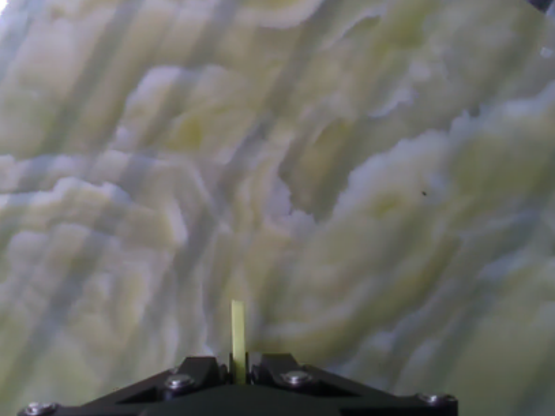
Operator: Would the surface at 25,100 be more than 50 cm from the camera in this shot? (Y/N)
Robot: N.
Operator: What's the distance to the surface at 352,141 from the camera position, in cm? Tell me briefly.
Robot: Approximately 27 cm.
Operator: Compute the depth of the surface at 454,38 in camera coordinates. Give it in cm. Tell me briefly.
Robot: Roughly 27 cm.
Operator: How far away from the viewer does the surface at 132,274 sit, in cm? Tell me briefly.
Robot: 27 cm or so.
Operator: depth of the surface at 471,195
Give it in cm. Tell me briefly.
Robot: Roughly 27 cm from the viewpoint.
